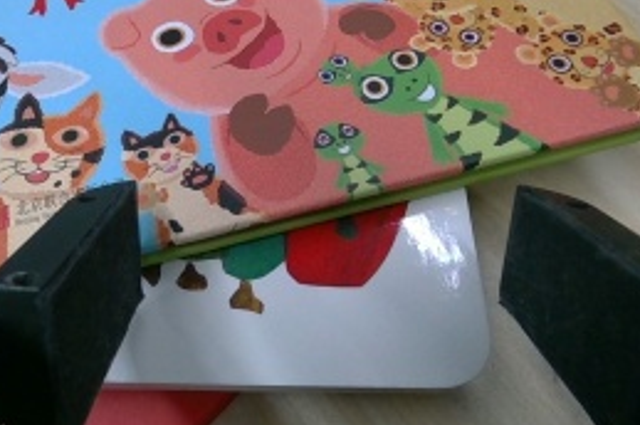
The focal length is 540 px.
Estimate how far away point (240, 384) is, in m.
0.10
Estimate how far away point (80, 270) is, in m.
0.06
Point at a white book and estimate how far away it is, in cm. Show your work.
Location: (364, 312)
Edges: (273, 236), (308, 388)
Apparent size = sqrt((308 - 273)^2 + (388 - 236)^2) = 156 px
Physical size: about 2.8 cm
Depth = focal length * physical size / apparent size = 540 * 2.8 / 156 = 9.7 cm
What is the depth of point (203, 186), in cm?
9.7
